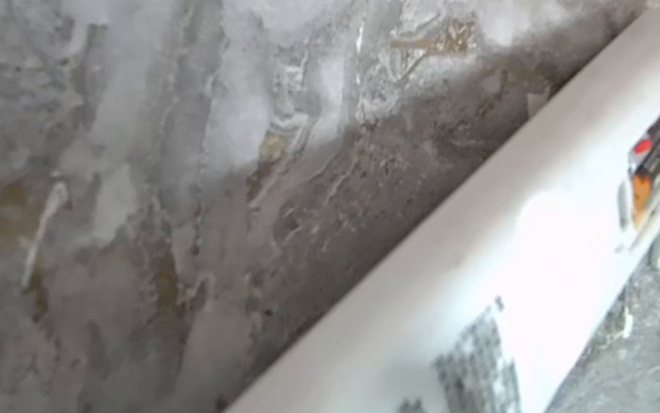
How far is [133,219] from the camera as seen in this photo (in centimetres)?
9.6

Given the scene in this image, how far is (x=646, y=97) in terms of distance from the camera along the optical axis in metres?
0.137

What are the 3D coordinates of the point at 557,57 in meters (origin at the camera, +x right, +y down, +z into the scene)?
(0.064, -0.039, 0.153)

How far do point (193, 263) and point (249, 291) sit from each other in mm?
13

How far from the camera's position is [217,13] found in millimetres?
96

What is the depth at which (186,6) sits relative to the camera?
92 millimetres

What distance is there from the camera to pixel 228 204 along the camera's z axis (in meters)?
0.104

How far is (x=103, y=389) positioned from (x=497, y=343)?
0.220 feet

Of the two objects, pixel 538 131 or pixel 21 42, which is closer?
pixel 21 42

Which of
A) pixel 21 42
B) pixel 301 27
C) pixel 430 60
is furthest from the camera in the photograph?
pixel 430 60

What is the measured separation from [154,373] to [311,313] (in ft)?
0.104

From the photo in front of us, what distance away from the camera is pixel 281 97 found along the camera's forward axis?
106 mm

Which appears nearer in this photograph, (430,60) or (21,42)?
(21,42)

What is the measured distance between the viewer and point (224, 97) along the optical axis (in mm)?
100

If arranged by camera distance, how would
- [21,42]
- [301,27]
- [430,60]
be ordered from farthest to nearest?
[430,60]
[301,27]
[21,42]

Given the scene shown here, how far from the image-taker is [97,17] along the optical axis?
0.280 feet

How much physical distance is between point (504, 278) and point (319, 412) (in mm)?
42

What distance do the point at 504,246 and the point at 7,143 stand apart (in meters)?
0.082

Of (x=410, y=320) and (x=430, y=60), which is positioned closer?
(x=410, y=320)

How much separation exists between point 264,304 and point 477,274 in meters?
0.041

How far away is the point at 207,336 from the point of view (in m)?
0.108

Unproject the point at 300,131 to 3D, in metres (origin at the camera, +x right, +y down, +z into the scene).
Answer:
(-0.006, -0.014, 0.110)

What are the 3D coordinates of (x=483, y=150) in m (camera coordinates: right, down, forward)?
(0.039, -0.013, 0.142)
